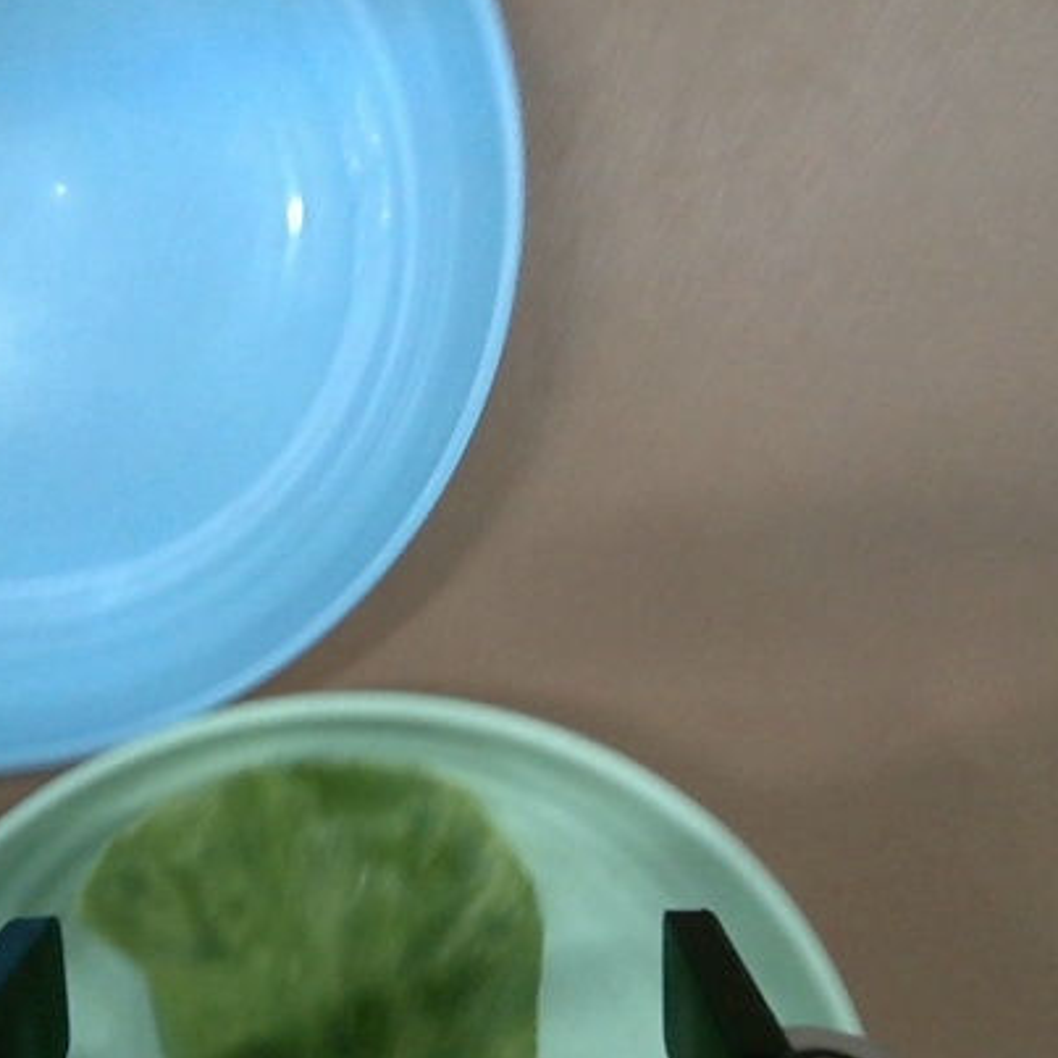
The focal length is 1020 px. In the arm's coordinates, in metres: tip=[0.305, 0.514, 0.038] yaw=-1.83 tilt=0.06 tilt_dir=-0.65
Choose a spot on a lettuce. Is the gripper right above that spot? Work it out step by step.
Lettuce: pixel (339, 964)
Going straight down, the gripper lands at: (372, 867)
Gap right in the image ≈ -0.007 m
Gap up in the image ≈ -0.018 m
Image right, in the arm's axes = (cos(yaw), sin(yaw)) = (cos(-1.83), sin(-1.83)) = (-0.256, -0.967)
Image up, in the arm's axes = (-sin(yaw), cos(yaw)) = (0.967, -0.256)
Move = gap right * image right + gap up * image up = -0.007 * (-0.256, -0.967) + (-0.018) * (0.967, -0.256) = (-0.016, 0.011) m
Goal = tip + move = (0.305, 0.514) + (-0.016, 0.011) = (0.289, 0.525) m
Distance to move = sqrt((-0.016)^2 + 0.011^2) = 0.019 m
Lined up (within 0.02 m)? 0.019 < 0.02, so yes
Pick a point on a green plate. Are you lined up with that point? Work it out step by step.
Green plate: pixel (704, 830)
Going straight down, the gripper lands at: (372, 867)
Gap right in the image ≈ 0.058 m
Gap up in the image ≈ 0.011 m
Image right, in the arm's axes = (cos(yaw), sin(yaw)) = (cos(-1.83), sin(-1.83)) = (-0.256, -0.967)
Image up, in the arm's axes = (-sin(yaw), cos(yaw)) = (0.967, -0.256)
Move = gap right * image right + gap up * image up = 0.058 * (-0.256, -0.967) + 0.011 * (0.967, -0.256) = (-0.004, -0.059) m
Goal = tip + move = (0.305, 0.514) + (-0.004, -0.059) = (0.301, 0.455) m
Distance to move = sqrt((-0.004)^2 + (-0.059)^2) = 0.059 m
Lined up (within 0.02 m)? 0.059 >= 0.02, so no
